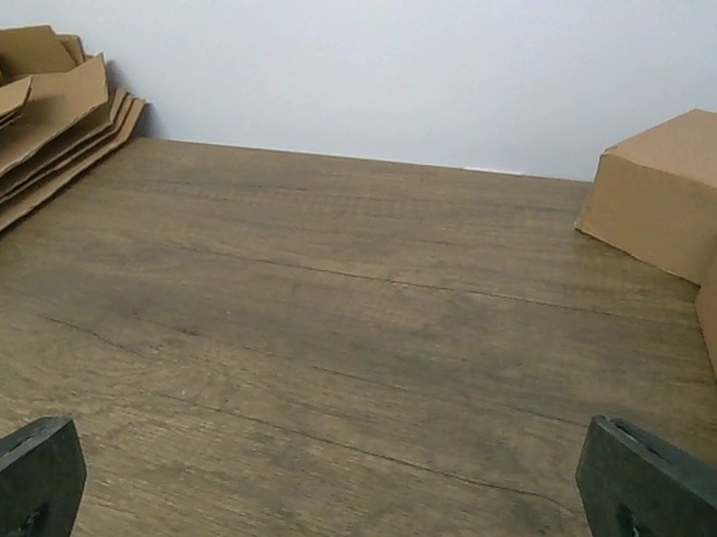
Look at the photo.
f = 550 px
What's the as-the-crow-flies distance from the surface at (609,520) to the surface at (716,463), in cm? 18.0
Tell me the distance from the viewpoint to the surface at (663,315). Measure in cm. 30.8
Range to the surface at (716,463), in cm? 23.2
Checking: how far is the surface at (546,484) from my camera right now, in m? 0.224
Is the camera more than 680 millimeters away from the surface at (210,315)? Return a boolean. False
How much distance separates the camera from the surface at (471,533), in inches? 8.1
